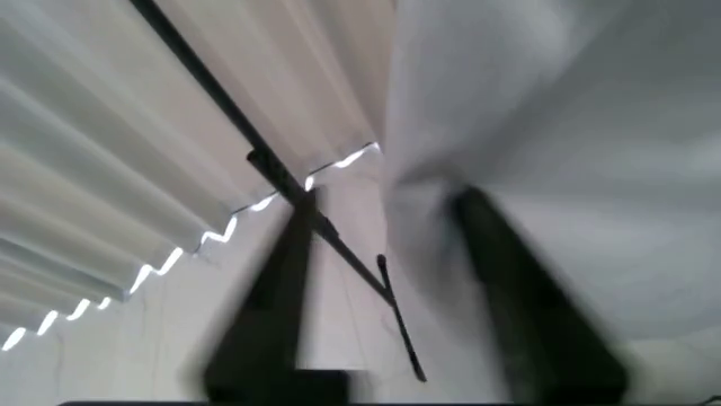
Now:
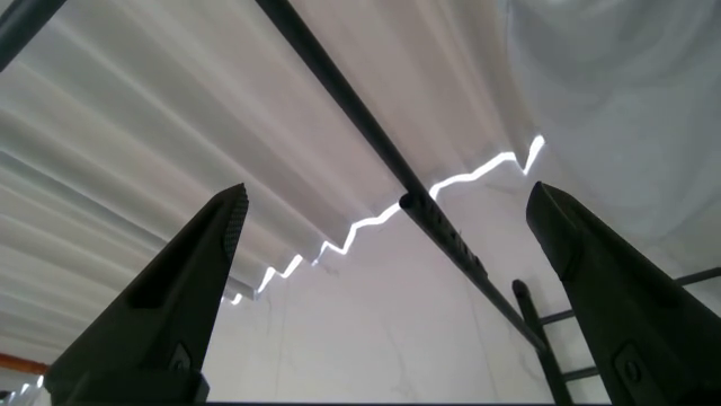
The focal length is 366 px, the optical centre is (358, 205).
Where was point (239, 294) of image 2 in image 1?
[107, 298]
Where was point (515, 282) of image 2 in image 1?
[379, 256]
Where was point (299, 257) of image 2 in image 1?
[178, 250]
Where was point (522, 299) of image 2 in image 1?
[383, 270]
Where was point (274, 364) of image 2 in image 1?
[150, 362]
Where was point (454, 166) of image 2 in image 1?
[327, 154]
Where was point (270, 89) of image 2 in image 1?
[135, 73]
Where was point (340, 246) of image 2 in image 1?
[222, 235]
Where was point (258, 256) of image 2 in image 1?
[131, 254]
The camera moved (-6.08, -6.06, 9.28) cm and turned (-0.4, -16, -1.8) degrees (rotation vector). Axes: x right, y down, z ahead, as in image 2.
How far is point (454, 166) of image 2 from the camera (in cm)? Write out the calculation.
Match in image 1: (327, 154)
Lens distortion: small
Without the rotation = (327, 154) rotated by (0.4, 16, 1.8) degrees = (432, 151)
Parallax in x = 432 - 454 = -22 px
Pixels from centre = 432 - 358 = 74 px
Depth = (focal length · move right - pixels from centre · move ahead) / parallax = (366 · (-6.08) - 74 · 9.28) / (-22) = (-2225.28 - 686.72) / (-22) = -2912 / (-22) = 132.4 cm
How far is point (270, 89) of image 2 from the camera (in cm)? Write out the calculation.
Match in image 1: (135, 73)
Lens distortion: small
Without the rotation = (135, 73) rotated by (0.4, 16, 1.8) degrees = (261, 81)
Parallax in x = 261 - 270 = -9 px, too small to triangulate
Depth ≈ 105.6 cm
